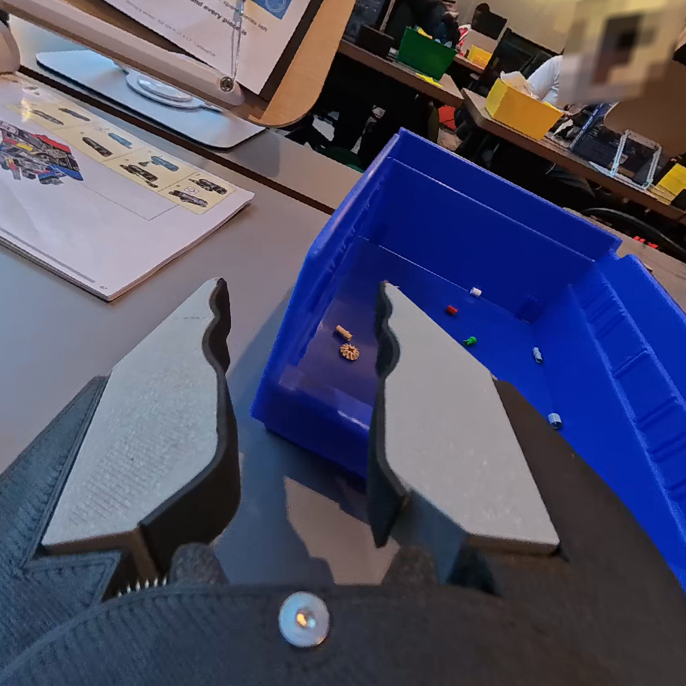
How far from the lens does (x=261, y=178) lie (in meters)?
0.43

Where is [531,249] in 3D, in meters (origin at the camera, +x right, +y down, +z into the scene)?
(0.163, -0.086, 0.394)

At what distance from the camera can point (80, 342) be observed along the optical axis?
0.649 feet

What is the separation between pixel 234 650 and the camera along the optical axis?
47 mm

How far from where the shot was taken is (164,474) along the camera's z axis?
6.9 centimetres

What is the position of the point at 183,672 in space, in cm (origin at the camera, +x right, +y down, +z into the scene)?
(-1.8, 3.5, 4.5)

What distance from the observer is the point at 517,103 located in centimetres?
147.7

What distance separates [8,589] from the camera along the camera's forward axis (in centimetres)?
5.3

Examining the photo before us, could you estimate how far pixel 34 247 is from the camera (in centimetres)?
22.3

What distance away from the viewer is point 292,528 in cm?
18.3

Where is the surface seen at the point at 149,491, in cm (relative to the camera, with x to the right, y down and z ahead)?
(-3.2, 2.3, 6.7)

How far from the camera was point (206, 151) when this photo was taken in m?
0.42
